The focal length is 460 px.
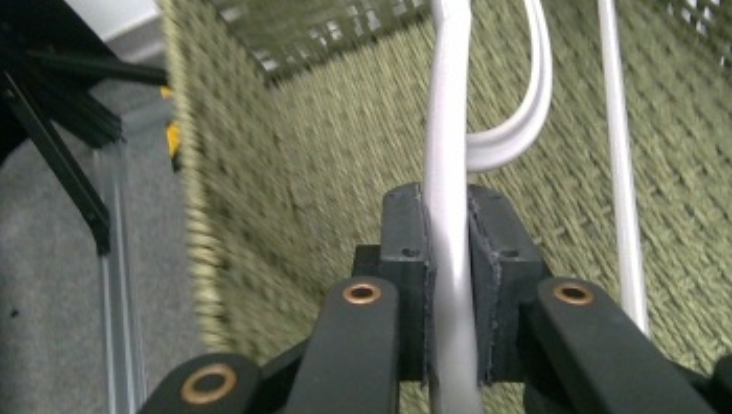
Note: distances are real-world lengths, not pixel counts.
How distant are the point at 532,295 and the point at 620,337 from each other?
16mm

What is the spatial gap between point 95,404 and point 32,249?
45.5cm

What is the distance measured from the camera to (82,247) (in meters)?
1.107

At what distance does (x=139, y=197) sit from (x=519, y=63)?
3.532 feet

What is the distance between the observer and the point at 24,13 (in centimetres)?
98.5

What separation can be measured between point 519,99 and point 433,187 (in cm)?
18.9

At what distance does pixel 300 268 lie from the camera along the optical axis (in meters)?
0.217

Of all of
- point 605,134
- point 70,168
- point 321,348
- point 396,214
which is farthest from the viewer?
point 70,168

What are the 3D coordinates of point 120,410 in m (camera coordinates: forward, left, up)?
(0.904, 0.468, -0.389)

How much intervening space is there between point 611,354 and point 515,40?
0.263 m

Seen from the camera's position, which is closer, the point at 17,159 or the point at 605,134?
the point at 605,134

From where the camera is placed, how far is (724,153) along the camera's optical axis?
0.213 m

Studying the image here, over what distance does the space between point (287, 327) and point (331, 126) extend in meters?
0.153

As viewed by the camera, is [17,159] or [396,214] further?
[17,159]

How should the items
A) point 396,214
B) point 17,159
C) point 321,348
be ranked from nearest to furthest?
point 321,348, point 396,214, point 17,159

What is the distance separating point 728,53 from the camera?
225 mm

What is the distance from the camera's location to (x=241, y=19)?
0.904 ft

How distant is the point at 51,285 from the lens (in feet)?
3.550

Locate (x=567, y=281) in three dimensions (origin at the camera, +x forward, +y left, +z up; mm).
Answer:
(74, -34, -12)

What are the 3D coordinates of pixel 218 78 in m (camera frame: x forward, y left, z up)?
(0.219, 0.070, 0.061)

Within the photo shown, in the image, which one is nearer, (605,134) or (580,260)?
(580,260)

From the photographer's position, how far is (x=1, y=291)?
1116mm

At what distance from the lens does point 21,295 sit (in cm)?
109.2
